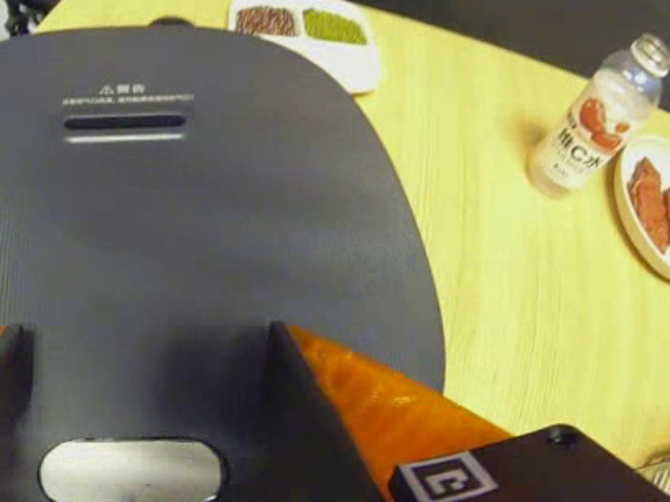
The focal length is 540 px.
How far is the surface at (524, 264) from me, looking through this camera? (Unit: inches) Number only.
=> 17.7
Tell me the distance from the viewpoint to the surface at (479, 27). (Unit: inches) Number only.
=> 25.4
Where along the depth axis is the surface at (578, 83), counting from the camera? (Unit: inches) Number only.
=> 25.1
